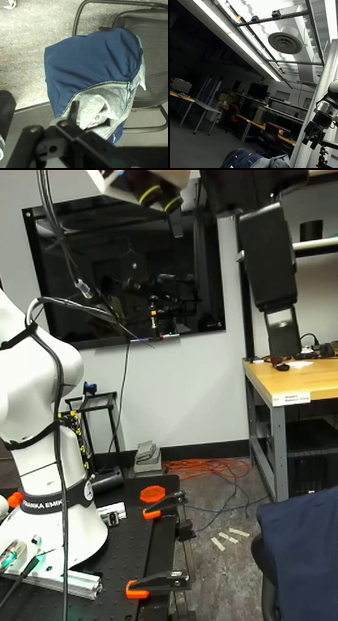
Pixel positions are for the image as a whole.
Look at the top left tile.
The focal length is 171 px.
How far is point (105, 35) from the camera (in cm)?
34.8
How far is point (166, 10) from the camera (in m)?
0.653
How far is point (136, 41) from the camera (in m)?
0.384
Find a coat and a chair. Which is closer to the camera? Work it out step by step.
Coat: pixel (91, 58), depth ≈ 35.2 cm
Chair: pixel (158, 63), depth ≈ 97.7 cm
Compare the depths: 35.2 < 97.7
Closer to the camera: coat
